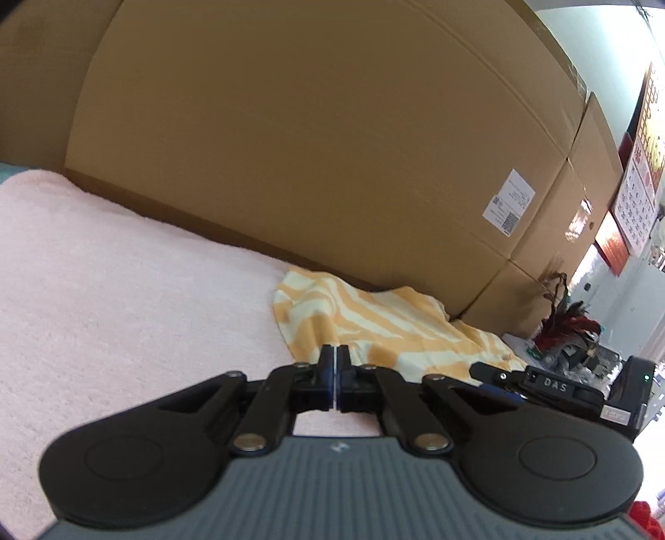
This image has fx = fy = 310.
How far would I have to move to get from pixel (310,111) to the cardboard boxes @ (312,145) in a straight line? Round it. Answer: 0.04 m.
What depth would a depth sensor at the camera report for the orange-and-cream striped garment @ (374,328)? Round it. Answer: 0.35 m.
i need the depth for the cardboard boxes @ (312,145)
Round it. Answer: 0.33 m.
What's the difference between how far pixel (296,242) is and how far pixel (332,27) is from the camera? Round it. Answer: 0.14 m.
